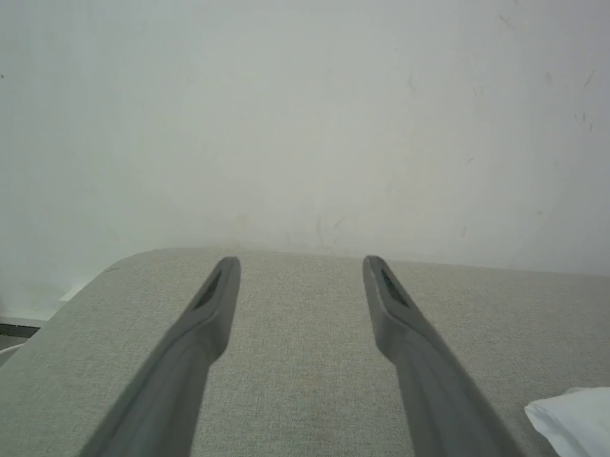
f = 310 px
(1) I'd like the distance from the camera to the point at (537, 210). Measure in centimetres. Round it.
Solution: 54 cm
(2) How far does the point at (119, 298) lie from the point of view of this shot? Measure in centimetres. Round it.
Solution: 34 cm
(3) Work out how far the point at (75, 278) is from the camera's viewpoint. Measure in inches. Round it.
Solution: 27 in
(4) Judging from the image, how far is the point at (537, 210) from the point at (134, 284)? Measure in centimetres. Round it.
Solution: 65 cm
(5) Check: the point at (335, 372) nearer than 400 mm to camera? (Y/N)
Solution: Y
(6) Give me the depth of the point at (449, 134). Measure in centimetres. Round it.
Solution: 49 cm
